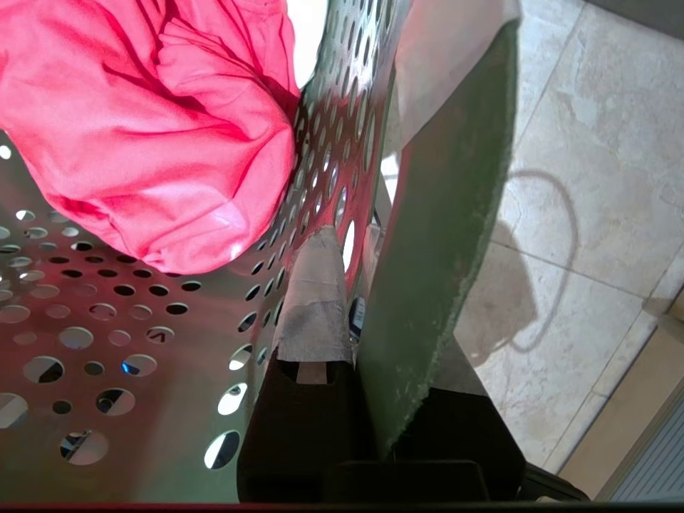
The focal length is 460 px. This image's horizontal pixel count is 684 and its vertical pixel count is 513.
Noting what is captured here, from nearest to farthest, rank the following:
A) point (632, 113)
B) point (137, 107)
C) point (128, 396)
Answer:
point (128, 396)
point (137, 107)
point (632, 113)

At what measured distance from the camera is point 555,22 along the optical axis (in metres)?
0.714

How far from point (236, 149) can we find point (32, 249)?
0.120 meters

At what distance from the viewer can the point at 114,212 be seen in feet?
0.745

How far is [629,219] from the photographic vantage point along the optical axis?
32.02 inches

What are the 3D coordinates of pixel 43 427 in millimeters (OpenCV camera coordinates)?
(-108, 62, 157)

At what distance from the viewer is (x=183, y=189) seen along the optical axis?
22.7cm

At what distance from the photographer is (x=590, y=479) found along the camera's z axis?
0.877 meters

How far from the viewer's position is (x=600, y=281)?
84.5 centimetres

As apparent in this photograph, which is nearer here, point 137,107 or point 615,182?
point 137,107

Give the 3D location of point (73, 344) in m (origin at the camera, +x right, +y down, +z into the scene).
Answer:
(-0.112, 0.037, 0.182)

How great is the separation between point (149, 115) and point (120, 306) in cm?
9.5

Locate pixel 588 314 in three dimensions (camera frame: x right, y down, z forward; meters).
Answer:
(0.449, 0.107, 0.864)

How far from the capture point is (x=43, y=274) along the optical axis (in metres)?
0.215

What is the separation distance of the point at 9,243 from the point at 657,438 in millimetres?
939

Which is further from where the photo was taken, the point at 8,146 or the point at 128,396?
the point at 8,146

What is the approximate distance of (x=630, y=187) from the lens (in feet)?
2.613

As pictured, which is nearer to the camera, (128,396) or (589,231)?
(128,396)

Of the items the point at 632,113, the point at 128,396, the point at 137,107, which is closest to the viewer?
the point at 128,396

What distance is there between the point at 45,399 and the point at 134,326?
0.048 meters

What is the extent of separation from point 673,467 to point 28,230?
2.999 feet

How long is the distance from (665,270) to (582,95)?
356 mm

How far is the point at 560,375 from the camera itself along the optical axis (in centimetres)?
90.0
